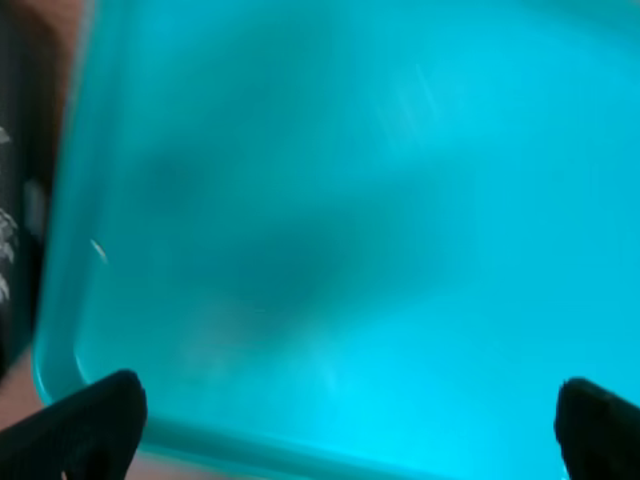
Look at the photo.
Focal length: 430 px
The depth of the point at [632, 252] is 9 in.
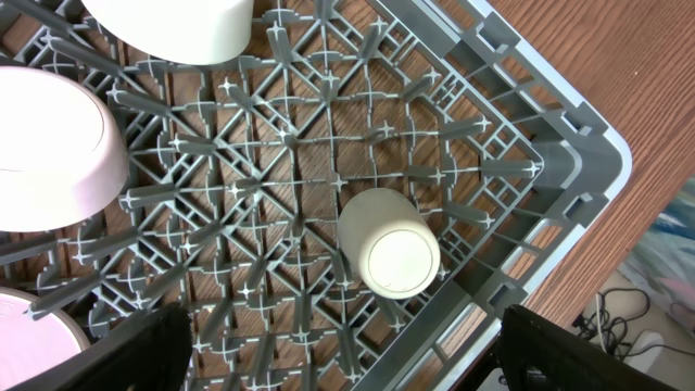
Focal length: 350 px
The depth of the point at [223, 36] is 10 in.
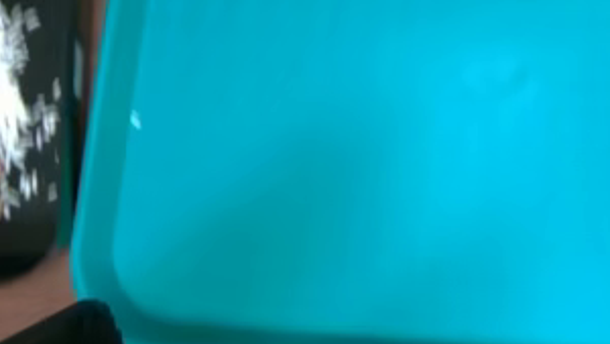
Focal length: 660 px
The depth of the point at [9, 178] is 14 in.
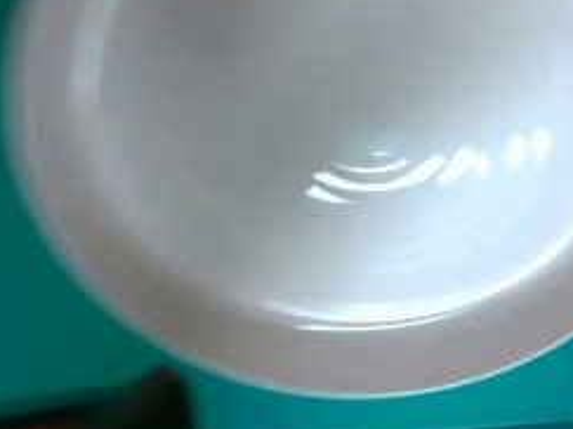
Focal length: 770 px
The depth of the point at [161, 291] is 10 in.
